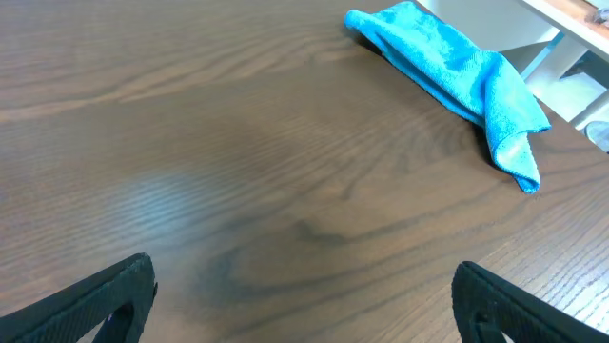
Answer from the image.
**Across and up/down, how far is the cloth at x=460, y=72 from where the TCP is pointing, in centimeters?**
right 19.4 centimetres, up 2.3 centimetres

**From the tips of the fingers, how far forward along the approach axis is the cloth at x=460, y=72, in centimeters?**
about 32.5 centimetres

